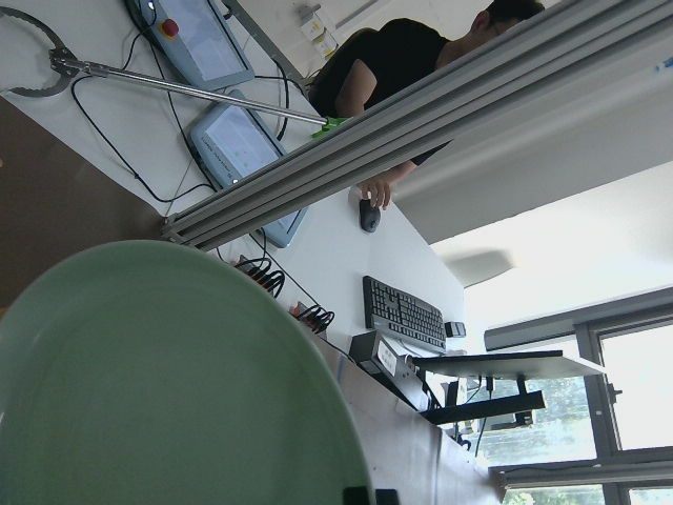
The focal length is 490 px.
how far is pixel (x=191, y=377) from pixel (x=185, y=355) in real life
around 10 millimeters

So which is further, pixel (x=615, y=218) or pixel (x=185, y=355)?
pixel (x=615, y=218)

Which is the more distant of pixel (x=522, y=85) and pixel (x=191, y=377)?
pixel (x=522, y=85)

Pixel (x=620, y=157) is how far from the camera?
around 2216 millimeters

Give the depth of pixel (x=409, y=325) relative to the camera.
around 1412 millimeters

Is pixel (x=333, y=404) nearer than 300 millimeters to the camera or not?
yes

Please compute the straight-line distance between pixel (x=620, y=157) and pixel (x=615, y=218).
around 317 millimeters

